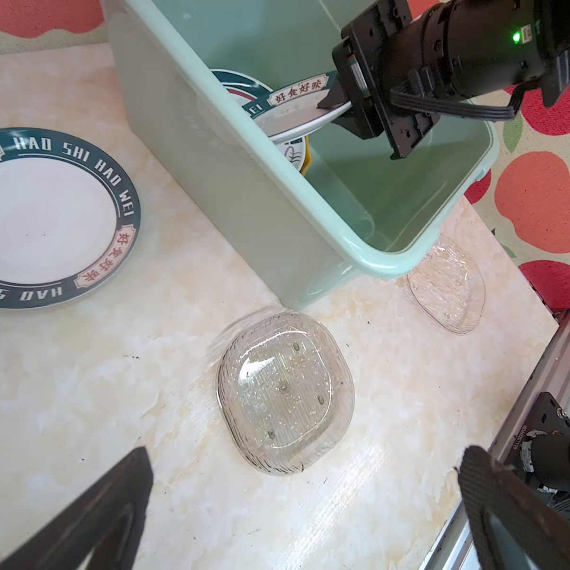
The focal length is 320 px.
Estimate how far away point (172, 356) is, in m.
0.32
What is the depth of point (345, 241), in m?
0.21
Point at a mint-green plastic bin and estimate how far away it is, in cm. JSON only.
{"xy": [170, 46], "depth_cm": 21.5}
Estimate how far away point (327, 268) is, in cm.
26.6
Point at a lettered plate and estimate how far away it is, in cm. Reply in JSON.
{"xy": [18, 216], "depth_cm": 31.4}
